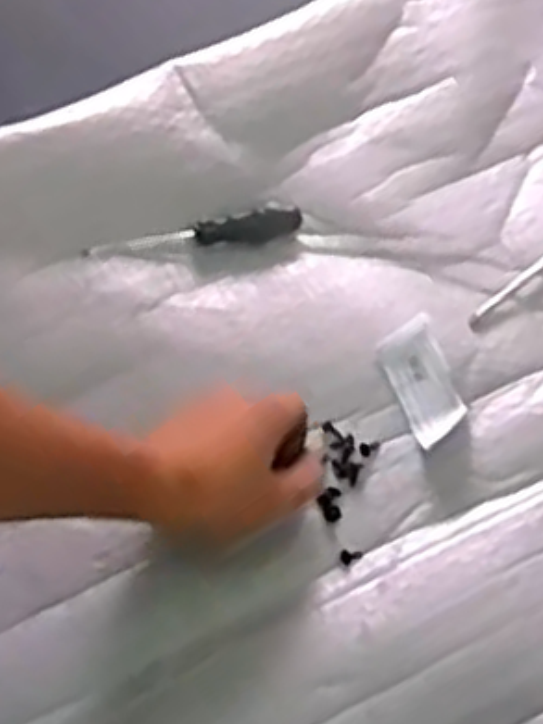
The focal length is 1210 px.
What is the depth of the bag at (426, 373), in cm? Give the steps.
Opposite edges: (398, 328), (445, 436)
True span ≈ 7.1 cm
Span in pixels = √((445 − 398)² + (436 − 328)²) = 118 px
Depth = focal length × true span ÷ span in pixels = 1210 × 7.1 ÷ 118 = 72.8 cm
